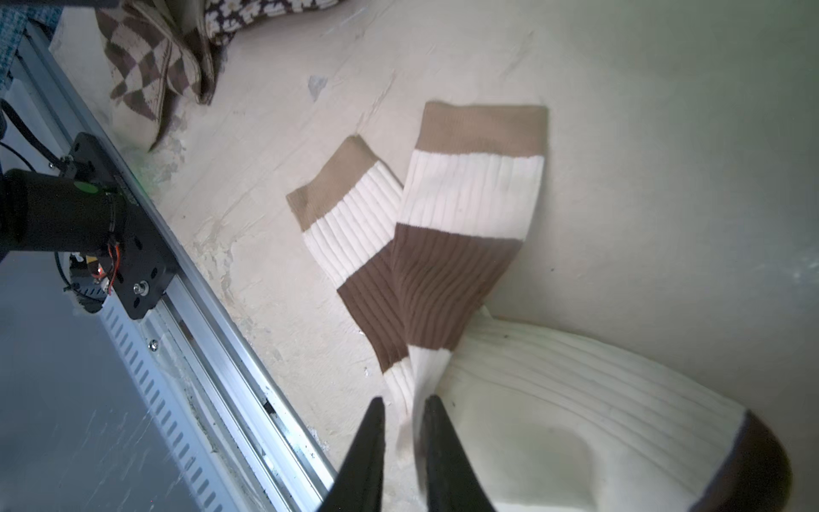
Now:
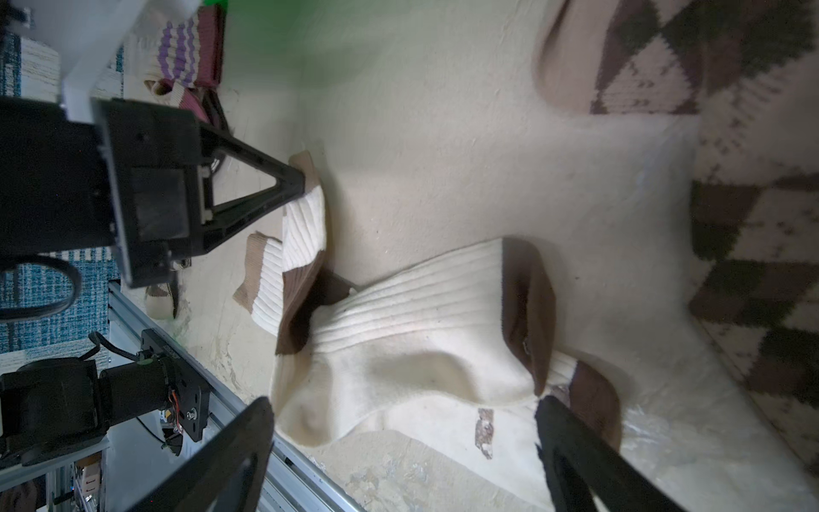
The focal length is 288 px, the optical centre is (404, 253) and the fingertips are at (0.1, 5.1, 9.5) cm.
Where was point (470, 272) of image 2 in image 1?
[678, 407]
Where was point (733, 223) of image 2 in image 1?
out of view
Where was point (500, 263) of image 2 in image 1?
[734, 434]
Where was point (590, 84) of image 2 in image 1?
out of view
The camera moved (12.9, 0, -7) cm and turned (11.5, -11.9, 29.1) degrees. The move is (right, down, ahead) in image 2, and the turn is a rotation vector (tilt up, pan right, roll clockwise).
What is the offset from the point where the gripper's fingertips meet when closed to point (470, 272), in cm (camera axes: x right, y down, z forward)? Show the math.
Same point in image 1: (678, 407)
Lens distortion: small
Corrected for the turn = (678, 407) rotated by (-11.5, 11.9, -29.1) degrees = (947, 303)
Disparity in x = 947 − 470 = 477 px
Pixels from centre = 947 − 404 = 543 px
Depth = (focal length × move right − pixels from centre × move ahead) ÷ disparity = (288 × 12.9 − 543 × (-7)) ÷ 477 = (3715.2 − (-3801)) ÷ 477 = 7516.2 ÷ 477 = 15.8 cm
Right of the camera = (x − centre x) × depth ÷ focal length = (470 − 404) × 15.8 ÷ 288 = 3.6 cm
Down from the camera = (y − centre y) × depth ÷ focal length = (272 − 253) × 15.8 ÷ 288 = 1.0 cm
Offset = (right, down, depth) − fingertips = (3.6, 1.0, 15.8) − (0.1, 5.1, 9.5) = (3.5, -4.1, 6.3) cm
Between the fingers? no
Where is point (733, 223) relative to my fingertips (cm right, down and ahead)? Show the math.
Same point in image 1: out of view, so can't triangulate
Depth by eye ≈ 9.4 cm
Right of the camera = (x − centre x) × depth ÷ focal length = (733 − 404) × 9.4 ÷ 288 = 10.7 cm
Down from the camera = (y − centre y) × depth ÷ focal length = (223 − 253) × 9.4 ÷ 288 = -1.0 cm
Offset = (right, down, depth) − fingertips = (10.7, -1.0, 9.4) − (0.1, 5.1, 9.5) = (10.6, -6.1, -0.1) cm
Between the fingers? no
